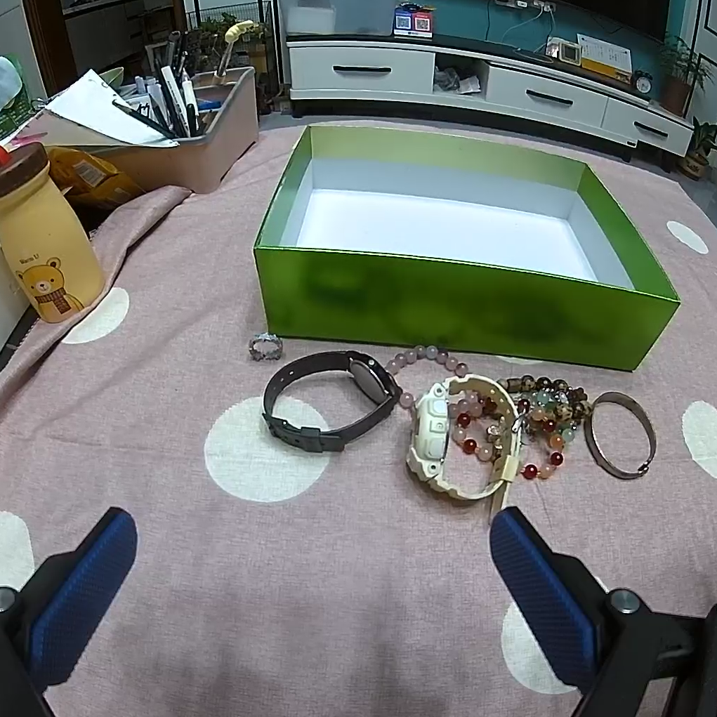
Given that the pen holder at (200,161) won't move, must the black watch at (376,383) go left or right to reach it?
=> Left
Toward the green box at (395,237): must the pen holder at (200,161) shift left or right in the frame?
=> Right
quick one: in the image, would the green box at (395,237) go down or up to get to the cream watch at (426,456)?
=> Down
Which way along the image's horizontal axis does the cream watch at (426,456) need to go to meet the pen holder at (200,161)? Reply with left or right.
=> Left
